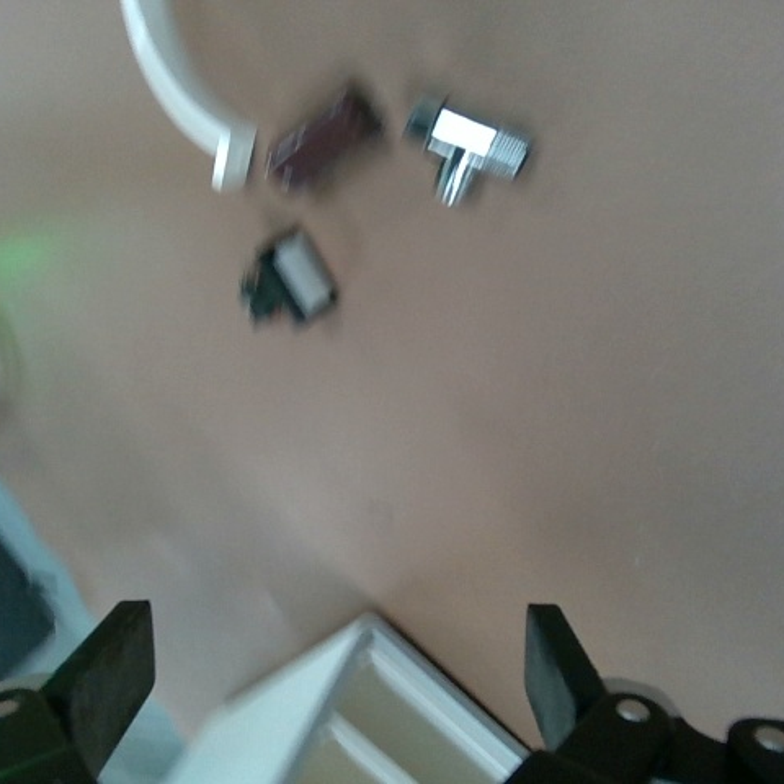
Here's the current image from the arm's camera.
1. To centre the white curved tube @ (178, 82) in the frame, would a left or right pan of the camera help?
Left
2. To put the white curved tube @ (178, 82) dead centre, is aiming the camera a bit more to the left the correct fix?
Yes
